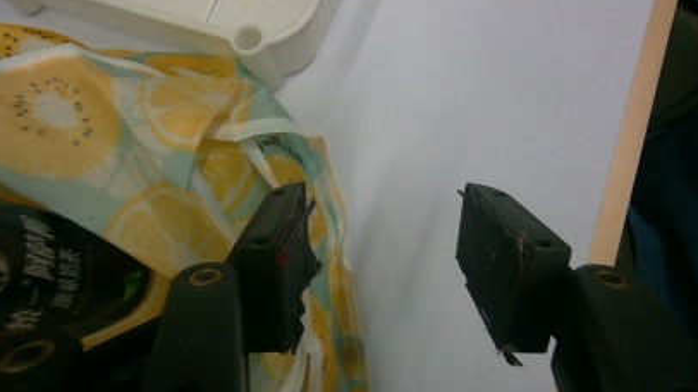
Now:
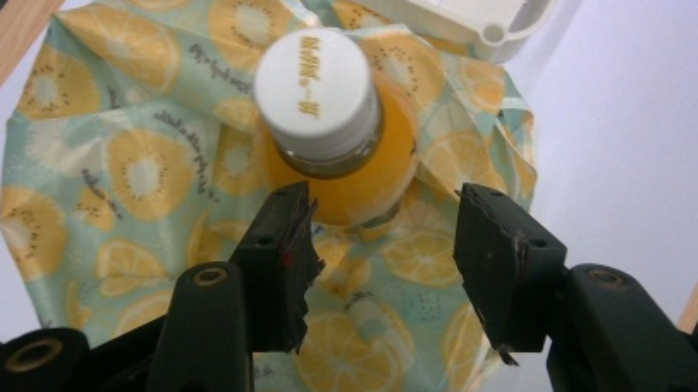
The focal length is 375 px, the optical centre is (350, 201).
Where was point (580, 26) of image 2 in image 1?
[389, 15]
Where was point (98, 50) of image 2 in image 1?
out of view
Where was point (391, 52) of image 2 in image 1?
[47, 86]
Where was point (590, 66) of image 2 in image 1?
[407, 60]
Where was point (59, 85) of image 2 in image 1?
out of view
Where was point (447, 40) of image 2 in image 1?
[216, 56]
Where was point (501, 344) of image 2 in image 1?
on the gripper
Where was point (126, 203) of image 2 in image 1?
out of view
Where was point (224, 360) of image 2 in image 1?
on the gripper
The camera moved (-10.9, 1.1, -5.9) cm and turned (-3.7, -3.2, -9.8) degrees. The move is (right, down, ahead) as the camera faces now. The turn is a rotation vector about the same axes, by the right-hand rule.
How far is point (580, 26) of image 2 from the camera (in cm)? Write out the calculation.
Match in image 1: (389, 15)
Lens distortion: small
Without the rotation = (389, 15) rotated by (3.7, 3.2, 9.8) degrees = (447, -6)
Disparity in x = 447 − 580 = -133 px
Pixels from centre = 447 − 350 = 97 px
Depth = (focal length × move right − pixels from centre × move ahead) / disparity = (375 × (-10.9) − 97 × (-5.9)) / (-133) = (-4087.5 − (-572.3)) / (-133) = -3515.2 / (-133) = 26.4 cm
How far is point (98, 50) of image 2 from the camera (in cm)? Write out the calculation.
Match in image 1: out of view, so can't triangulate
Depth by eye ≈ 17.6 cm
